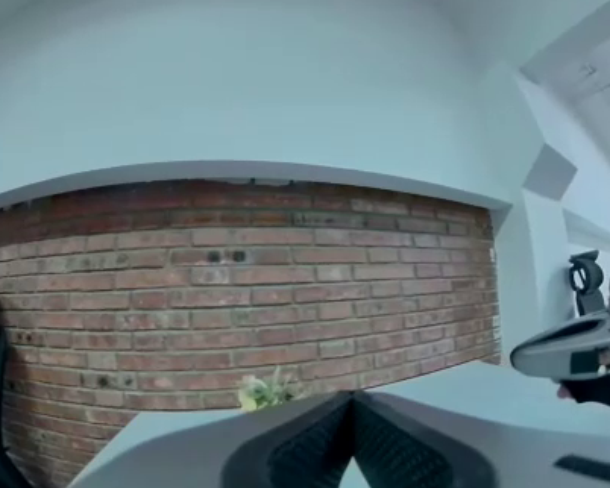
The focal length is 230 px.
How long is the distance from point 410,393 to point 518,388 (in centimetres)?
33.5

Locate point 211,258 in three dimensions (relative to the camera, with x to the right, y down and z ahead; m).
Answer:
(-0.271, 0.037, 0.663)

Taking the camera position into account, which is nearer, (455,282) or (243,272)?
(243,272)

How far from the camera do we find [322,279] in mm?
691

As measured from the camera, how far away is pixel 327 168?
642mm

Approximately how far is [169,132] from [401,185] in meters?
0.707

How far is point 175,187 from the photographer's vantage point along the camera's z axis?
697mm

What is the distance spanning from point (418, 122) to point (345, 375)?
91.6 centimetres

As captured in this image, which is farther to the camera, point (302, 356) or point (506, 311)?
point (506, 311)

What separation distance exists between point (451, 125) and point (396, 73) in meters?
0.302

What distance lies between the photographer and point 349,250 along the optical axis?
726 mm

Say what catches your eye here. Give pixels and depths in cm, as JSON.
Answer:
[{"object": "brick wall", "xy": [175, 303], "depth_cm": 61.7}]

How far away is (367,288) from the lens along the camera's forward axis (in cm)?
70.4

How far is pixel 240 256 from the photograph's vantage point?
674 mm

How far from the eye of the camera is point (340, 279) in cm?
69.9

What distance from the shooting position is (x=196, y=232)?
0.674m

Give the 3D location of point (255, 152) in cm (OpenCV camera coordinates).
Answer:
(-13.4, -24.2, 60.6)
